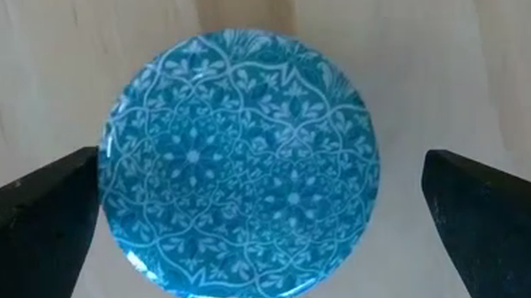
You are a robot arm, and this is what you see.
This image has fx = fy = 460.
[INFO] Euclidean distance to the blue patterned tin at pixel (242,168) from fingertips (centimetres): 1.5
